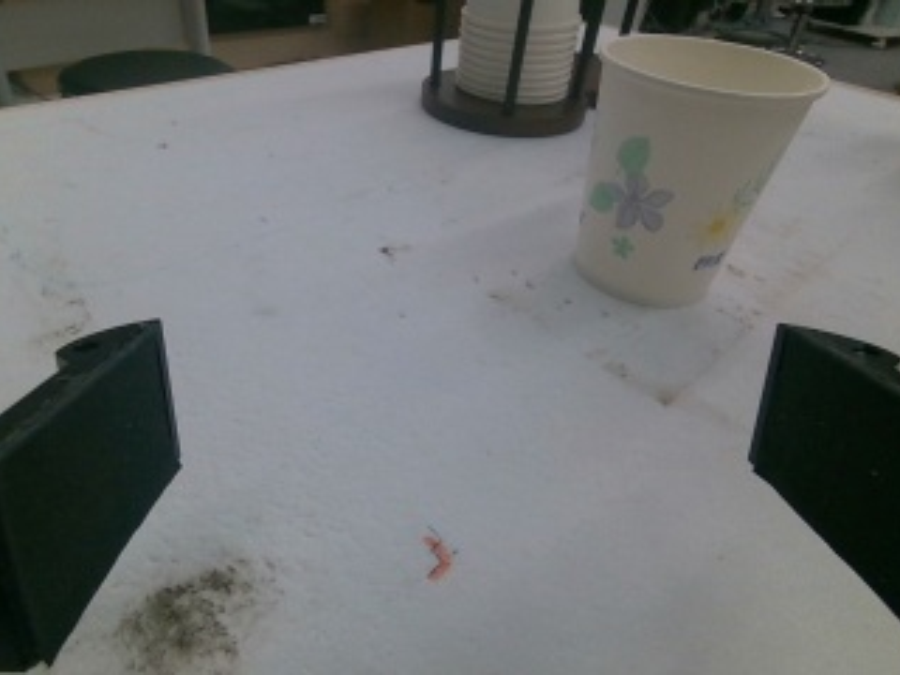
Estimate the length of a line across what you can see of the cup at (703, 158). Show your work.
Physical size ≈ 9.8 cm
Opposite edges: (685, 304), (718, 42)
Apparent size = √((718 - 685)² + (304 - 42)²) = 264 px
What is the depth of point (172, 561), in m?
0.132
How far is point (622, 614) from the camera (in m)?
0.129
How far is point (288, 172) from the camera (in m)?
0.307
